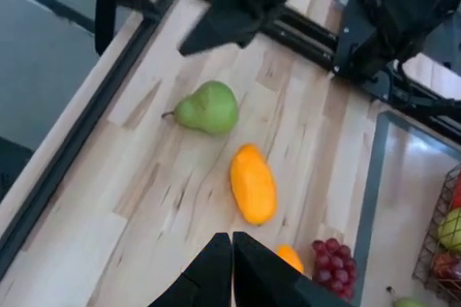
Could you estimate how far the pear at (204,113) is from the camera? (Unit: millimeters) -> Approximately 458 millimeters.
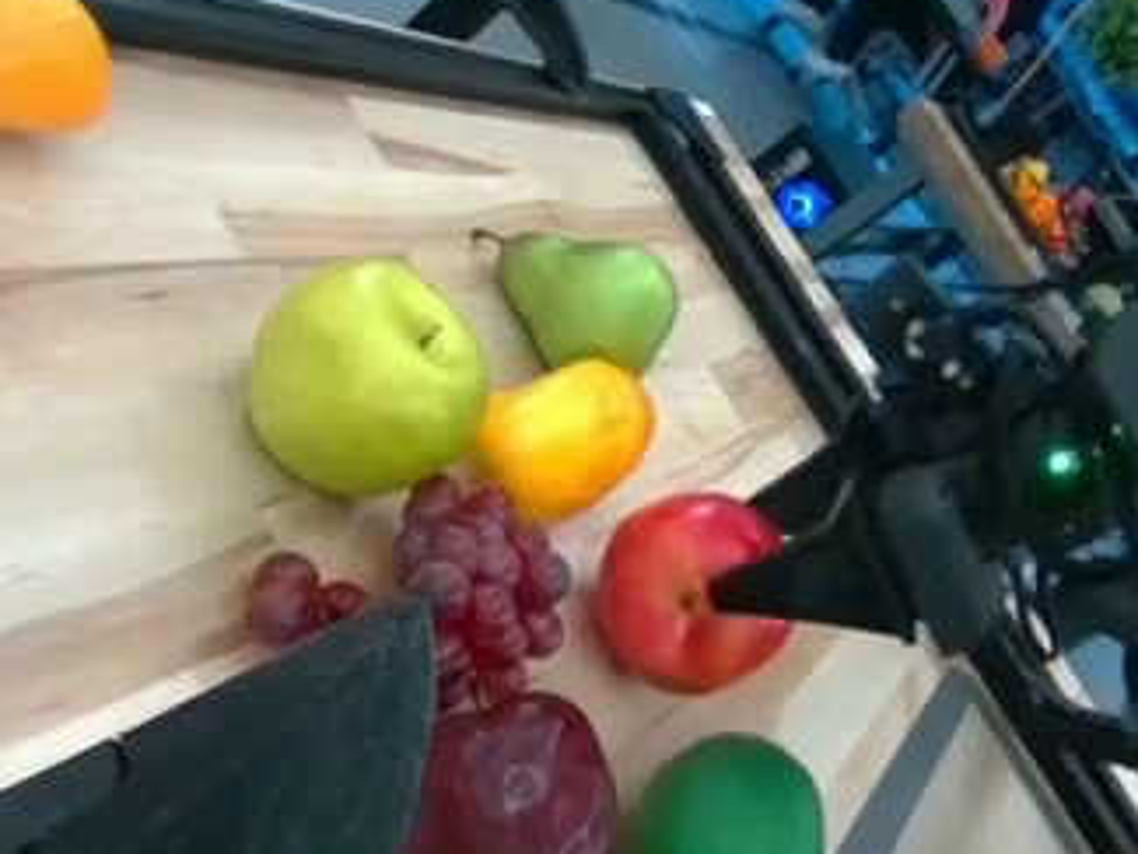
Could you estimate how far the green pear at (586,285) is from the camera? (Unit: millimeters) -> Approximately 519 millimeters.
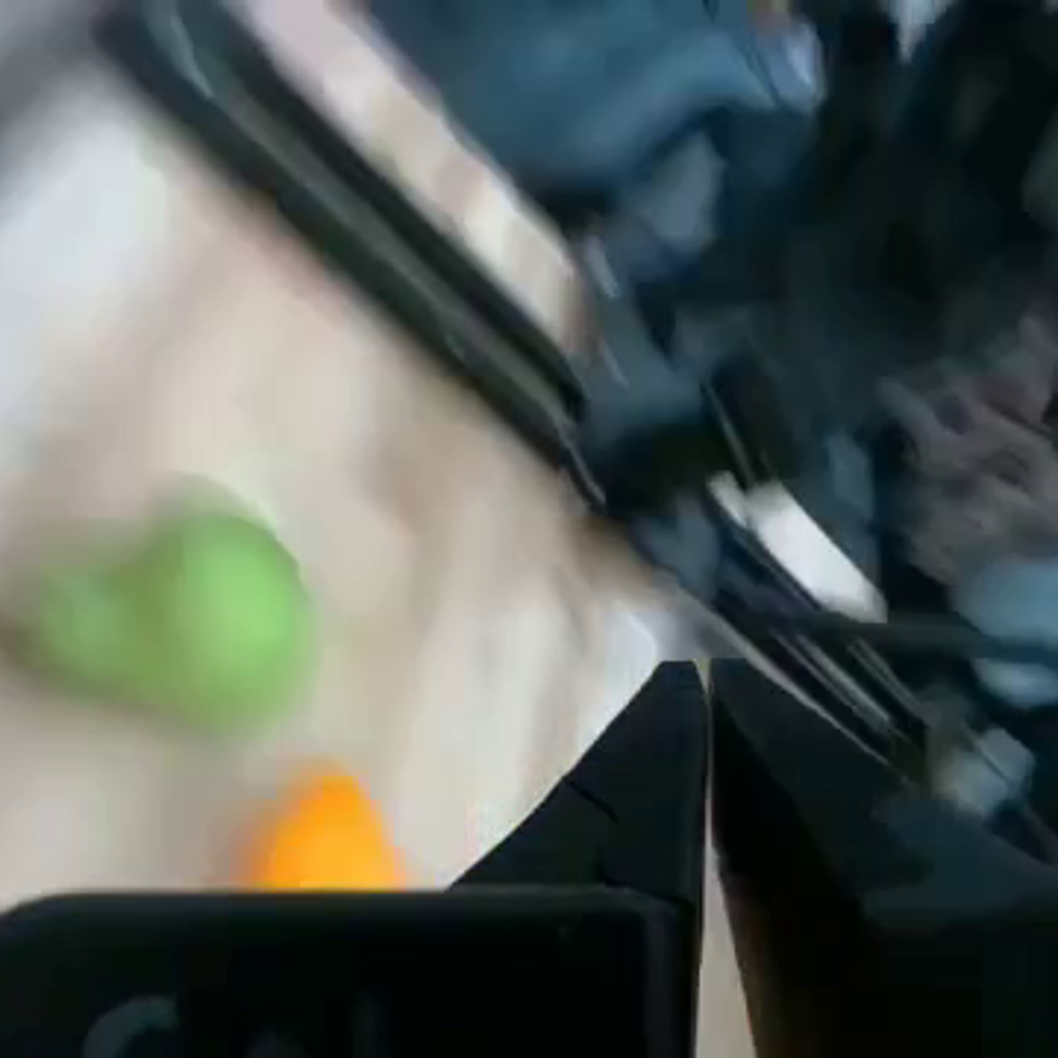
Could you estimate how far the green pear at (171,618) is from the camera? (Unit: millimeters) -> Approximately 286 millimeters.
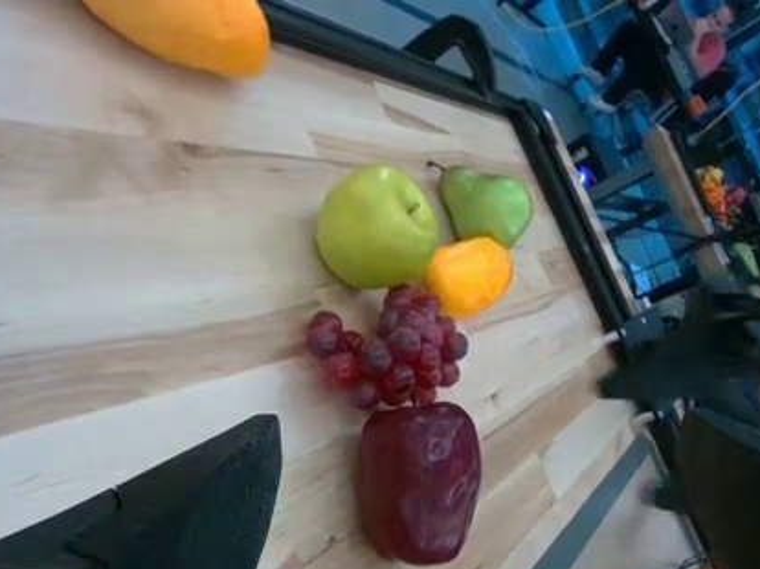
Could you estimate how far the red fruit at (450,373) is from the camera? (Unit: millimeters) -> Approximately 371 millimeters.
